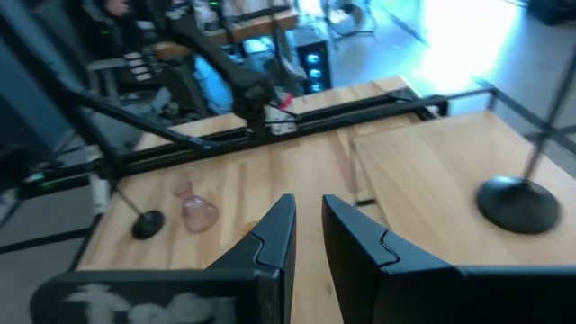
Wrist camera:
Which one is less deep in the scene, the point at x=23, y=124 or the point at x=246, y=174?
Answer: The point at x=246, y=174.
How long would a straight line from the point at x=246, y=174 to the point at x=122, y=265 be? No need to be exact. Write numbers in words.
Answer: Twenty-nine centimetres.
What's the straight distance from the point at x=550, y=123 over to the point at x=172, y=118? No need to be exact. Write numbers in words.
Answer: Two hundred forty-nine centimetres.
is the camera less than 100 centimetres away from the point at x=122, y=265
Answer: Yes.
